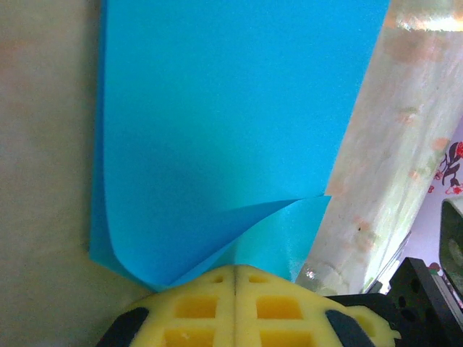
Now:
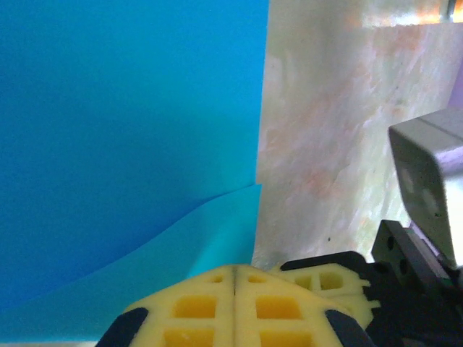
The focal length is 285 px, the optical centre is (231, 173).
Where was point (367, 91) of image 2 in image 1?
[419, 84]
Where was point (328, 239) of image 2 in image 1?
[359, 229]
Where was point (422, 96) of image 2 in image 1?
[449, 102]
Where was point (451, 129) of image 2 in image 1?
out of view
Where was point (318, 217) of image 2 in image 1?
[359, 204]
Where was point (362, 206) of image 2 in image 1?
[387, 202]
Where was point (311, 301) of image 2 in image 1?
on the gripper
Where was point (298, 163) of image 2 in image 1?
[360, 144]
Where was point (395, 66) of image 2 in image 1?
[442, 65]
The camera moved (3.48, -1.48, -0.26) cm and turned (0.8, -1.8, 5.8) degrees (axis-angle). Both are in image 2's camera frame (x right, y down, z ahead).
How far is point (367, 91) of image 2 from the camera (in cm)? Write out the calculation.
In image 1: (419, 84)
Lens distortion: small
Corrected for the turn = (419, 84) rotated by (-0.8, 1.8, -5.8) degrees = (421, 67)
Disparity in x = 421 - 367 = 54 px
Pixels from centre = 421 - 231 = 190 px
Depth = (focal length * move right - pixels from centre * move ahead) / disparity = (285 * 3.48 - 190 * (-0.26)) / 54 = (991.8 - (-49.4)) / 54 = 1041.2 / 54 = 19.3 cm
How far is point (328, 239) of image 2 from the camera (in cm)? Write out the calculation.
In image 1: (359, 229)
Lens distortion: small
Corrected for the turn = (359, 229) rotated by (-0.8, 1.8, -5.8) degrees = (376, 220)
Disparity in x = 376 - 328 = 48 px
Pixels from centre = 376 - 231 = 145 px
Depth = (focal length * move right - pixels from centre * move ahead) / disparity = (285 * 3.48 - 145 * (-0.26)) / 48 = (991.8 - (-37.7)) / 48 = 1029.5 / 48 = 21.4 cm
